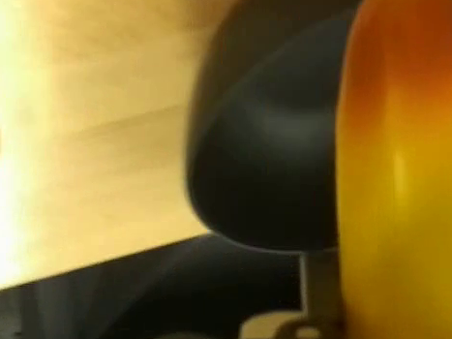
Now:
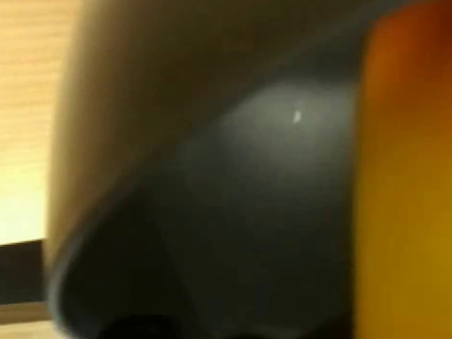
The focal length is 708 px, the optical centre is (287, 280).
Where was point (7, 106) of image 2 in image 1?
[119, 176]
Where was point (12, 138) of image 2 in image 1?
[124, 191]
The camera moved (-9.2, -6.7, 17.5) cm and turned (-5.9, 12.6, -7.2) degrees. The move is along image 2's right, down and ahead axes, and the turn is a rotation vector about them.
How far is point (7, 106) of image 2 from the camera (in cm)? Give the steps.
Same point in image 1: (119, 176)
Lens distortion: small
With the camera's turn undone = (119, 176) rotated by (5.9, -12.6, 7.2) degrees = (-42, 55)
Parallax in y = 55 - 106 = -51 px
Pixels from centre = 55 - 280 = -225 px
Depth = (focal length * move down - pixels from centre * move ahead) / parallax = (708 * (-6.7) - (-225) * 17.5) / (-51) = (-4743.6 - (-3937.5)) / (-51) = -806.1 / (-51) = 15.8 cm
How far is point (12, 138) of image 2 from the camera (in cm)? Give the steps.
Same point in image 1: (124, 191)
Lens distortion: small
With the camera's turn undone = (124, 191) rotated by (5.9, -12.6, 7.2) degrees = (-38, 73)
Parallax in y = 73 - 138 = -65 px
Pixels from centre = 73 - 280 = -207 px
Depth = (focal length * move down - pixels from centre * move ahead) / parallax = (708 * (-6.7) - (-207) * 17.5) / (-65) = (-4743.6 - (-3622.5)) / (-65) = -1121.1 / (-65) = 17.2 cm
